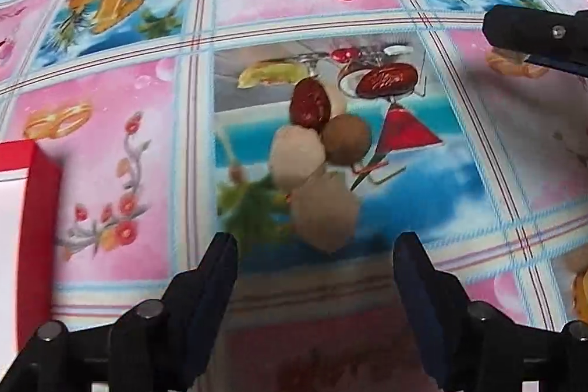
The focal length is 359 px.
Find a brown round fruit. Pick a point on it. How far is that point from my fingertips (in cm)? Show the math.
Where the fingertips would meet: pixel (312, 245), depth ≈ 13.1 cm
Brown round fruit: pixel (347, 141), depth ≈ 14.8 cm
Forward = object depth − fingertip depth = 14.8 − 13.1 = 1.7 cm
Right of the fingertips ≈ 1.4 cm
Down from the fingertips ≈ -3.9 cm
Total distance = √(forward² + right² + down²) = √(1.7² + 1.4² + (-3.9)²) = 4.5 cm
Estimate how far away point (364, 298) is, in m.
0.129
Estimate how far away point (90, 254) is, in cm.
13.3
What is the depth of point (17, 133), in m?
0.165
